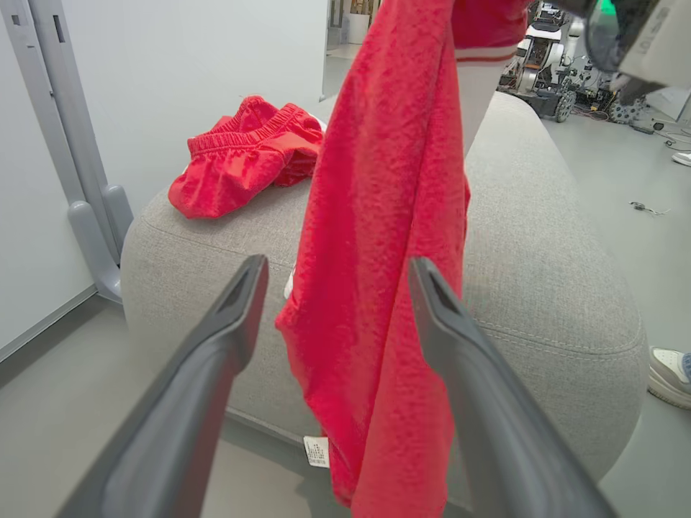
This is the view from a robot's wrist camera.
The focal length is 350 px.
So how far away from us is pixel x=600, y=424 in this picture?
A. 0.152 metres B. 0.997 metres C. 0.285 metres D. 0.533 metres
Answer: C
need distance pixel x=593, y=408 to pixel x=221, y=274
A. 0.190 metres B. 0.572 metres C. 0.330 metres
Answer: C
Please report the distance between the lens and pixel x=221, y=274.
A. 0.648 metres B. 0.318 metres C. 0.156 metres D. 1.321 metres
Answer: B
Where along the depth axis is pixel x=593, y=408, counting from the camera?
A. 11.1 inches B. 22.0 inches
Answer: A
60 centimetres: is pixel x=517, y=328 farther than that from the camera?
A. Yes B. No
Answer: B
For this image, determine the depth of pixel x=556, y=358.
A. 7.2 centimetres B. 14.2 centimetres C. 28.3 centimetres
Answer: C
